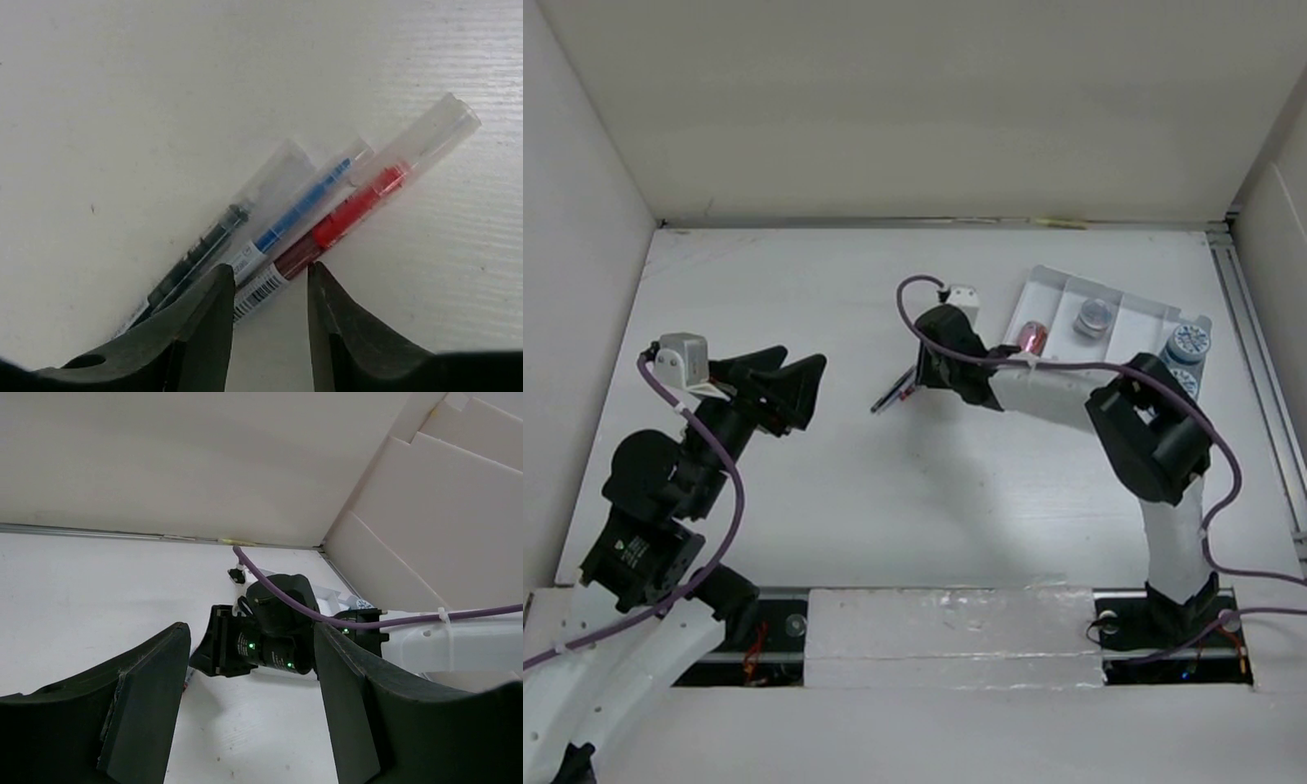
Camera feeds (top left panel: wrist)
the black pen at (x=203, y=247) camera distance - 0.179 m
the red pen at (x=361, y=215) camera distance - 0.158 m
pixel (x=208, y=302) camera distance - 0.107 m
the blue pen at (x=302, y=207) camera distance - 0.166 m
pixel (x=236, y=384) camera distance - 0.178 m
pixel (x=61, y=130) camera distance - 0.200 m
